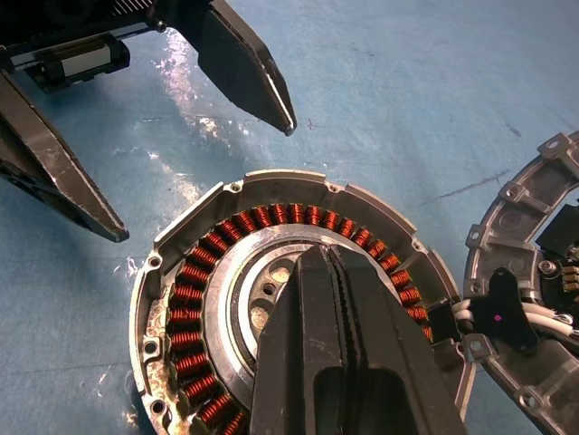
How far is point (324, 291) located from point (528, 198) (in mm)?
76

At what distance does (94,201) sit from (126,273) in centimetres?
4.0

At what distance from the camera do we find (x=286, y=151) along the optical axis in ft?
0.561

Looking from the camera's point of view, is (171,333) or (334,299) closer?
(334,299)

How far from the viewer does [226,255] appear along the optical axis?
0.108 meters

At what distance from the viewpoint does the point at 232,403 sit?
9.0 cm

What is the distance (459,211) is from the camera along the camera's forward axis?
17.7cm

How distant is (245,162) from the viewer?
161 millimetres

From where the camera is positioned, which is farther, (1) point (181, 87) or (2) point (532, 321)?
(1) point (181, 87)

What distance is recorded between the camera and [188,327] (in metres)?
0.098

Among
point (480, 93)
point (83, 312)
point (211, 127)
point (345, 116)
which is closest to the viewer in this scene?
point (83, 312)

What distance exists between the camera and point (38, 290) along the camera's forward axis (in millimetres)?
114

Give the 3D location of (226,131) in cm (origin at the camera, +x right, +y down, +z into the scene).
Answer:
(-2.8, -4.2, 16.8)

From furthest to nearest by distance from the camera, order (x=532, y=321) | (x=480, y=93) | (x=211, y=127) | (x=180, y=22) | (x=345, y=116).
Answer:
(x=480, y=93) > (x=345, y=116) > (x=211, y=127) > (x=180, y=22) > (x=532, y=321)

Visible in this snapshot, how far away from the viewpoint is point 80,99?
156 mm

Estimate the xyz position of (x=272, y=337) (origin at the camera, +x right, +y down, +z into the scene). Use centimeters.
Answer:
(-0.2, 2.1, 6.5)

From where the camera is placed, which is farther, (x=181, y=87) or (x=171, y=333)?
(x=181, y=87)

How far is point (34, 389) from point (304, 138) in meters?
0.143

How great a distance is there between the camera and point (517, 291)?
0.322 feet

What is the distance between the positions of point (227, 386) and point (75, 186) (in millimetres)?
64

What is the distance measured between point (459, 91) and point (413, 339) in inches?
8.67

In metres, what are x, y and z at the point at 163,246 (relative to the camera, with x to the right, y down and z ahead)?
(-0.035, 0.008, 0.102)
